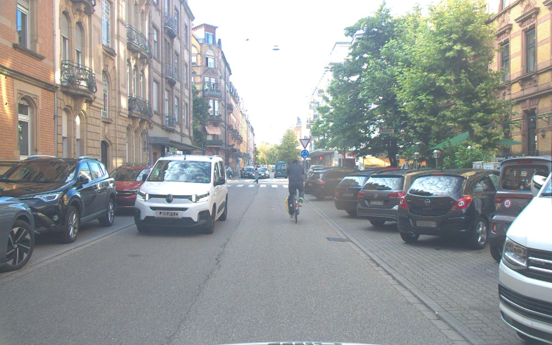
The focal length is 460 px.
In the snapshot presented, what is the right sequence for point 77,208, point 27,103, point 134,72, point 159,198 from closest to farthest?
point 77,208
point 159,198
point 27,103
point 134,72

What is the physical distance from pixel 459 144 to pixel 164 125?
21163 mm

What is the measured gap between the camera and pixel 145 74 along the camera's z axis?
29229 mm

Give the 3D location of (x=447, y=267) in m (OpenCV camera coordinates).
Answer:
(2.66, 1.48, 7.37)

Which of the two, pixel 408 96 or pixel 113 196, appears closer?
pixel 113 196

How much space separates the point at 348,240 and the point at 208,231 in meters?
3.26

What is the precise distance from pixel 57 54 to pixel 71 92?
137cm

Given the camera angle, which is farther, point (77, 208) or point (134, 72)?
point (134, 72)

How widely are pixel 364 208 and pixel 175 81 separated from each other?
27007mm

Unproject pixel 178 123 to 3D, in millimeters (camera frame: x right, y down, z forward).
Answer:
(-8577, -3735, 39046)

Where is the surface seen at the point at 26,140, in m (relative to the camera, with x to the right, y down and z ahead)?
(-8.45, -0.94, 15.47)

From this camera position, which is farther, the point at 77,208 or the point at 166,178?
the point at 166,178

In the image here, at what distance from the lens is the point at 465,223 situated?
854cm

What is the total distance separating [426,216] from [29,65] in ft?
43.4

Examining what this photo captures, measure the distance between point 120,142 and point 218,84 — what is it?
46.6 metres

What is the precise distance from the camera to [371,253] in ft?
29.1

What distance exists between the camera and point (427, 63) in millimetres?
22261

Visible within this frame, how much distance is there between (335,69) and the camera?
33.2m

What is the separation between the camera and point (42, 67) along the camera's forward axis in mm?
15949

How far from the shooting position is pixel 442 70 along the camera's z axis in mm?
20817

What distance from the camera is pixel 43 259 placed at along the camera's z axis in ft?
25.0

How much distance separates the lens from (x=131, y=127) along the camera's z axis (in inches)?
1031

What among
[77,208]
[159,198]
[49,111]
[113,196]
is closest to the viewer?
[77,208]
